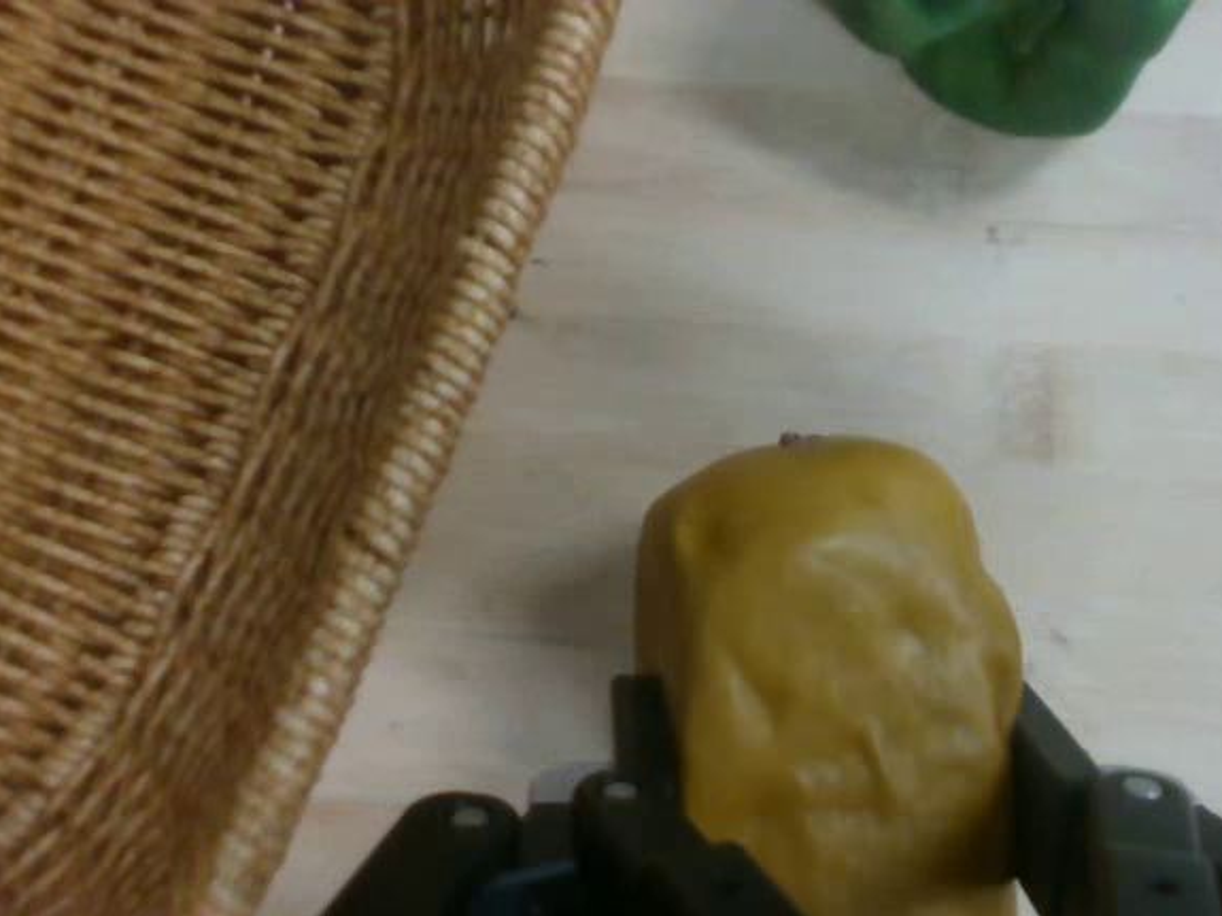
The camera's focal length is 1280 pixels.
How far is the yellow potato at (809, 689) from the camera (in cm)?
16.0
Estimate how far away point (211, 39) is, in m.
0.25
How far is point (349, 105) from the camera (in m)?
0.25
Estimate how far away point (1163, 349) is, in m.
0.25
